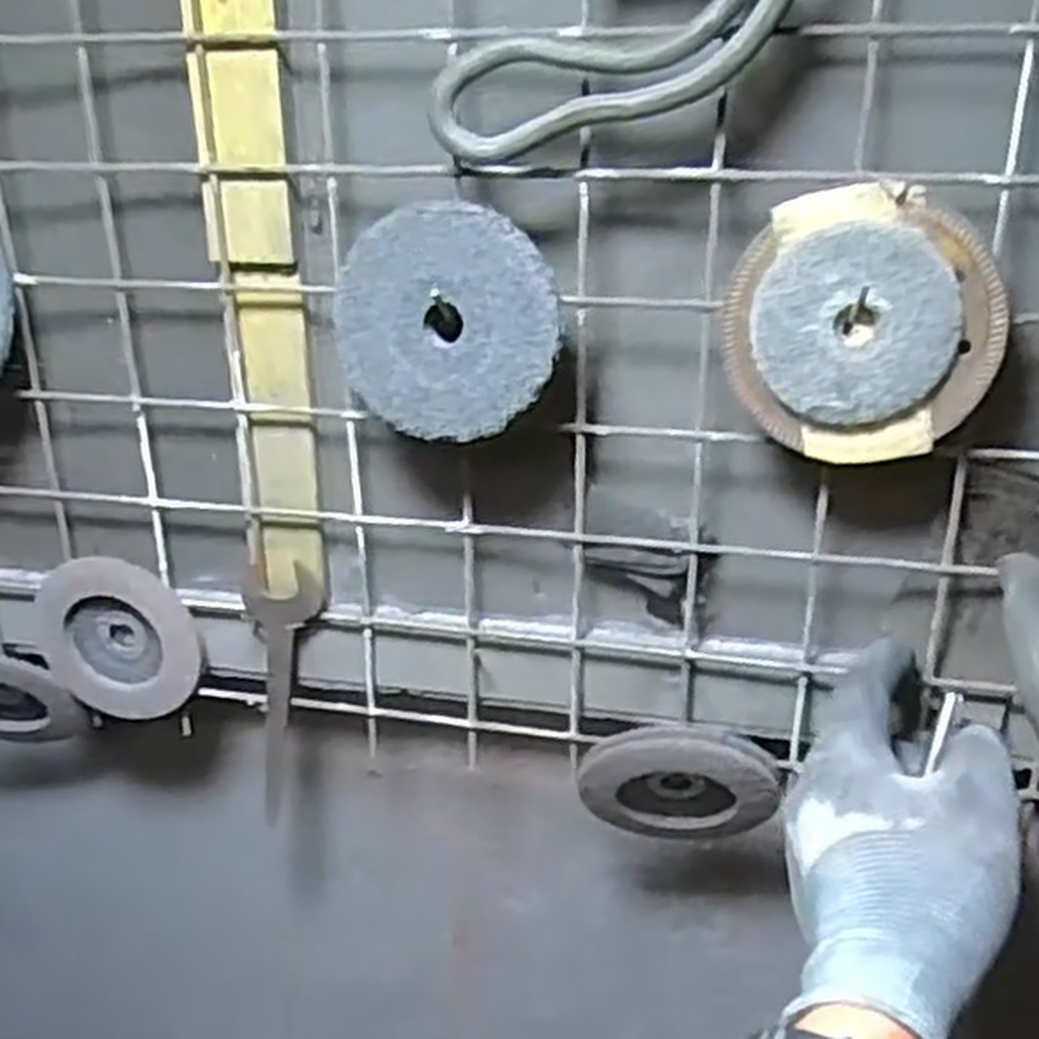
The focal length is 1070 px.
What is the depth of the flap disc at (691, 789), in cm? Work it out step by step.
Edge pixels: (576, 781), (781, 781)
Actual size ≈ 10.4 cm
Size in the image = 781 − 576 = 205 px
Depth = focal length × actual size / size in the image = 1070 × 10.4 / 205 = 54.3 cm
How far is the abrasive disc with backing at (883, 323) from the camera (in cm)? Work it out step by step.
Edge pixels: (719, 323), (1011, 323)
Actual size ≈ 11.6 cm
Size in the image = 1011 − 719 = 292 px
Depth = focal length × actual size / size in the image = 1070 × 11.6 / 292 = 42.5 cm
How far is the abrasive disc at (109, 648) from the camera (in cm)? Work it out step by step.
Edge pixels: (34, 636), (200, 637)
Actual size ≈ 9.1 cm
Size in the image = √((200 − 34)² + (637 − 636)²) = 166 px
Depth = focal length × actual size / size in the image = 1070 × 9.1 / 166 = 58.7 cm
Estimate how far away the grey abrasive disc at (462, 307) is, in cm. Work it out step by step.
Edge pixels: (448, 199), (448, 442)
Actual size ≈ 10.3 cm
Size in the image = 442 − 199 = 243 px
Depth = focal length × actual size / size in the image = 1070 × 10.3 / 243 = 45.4 cm
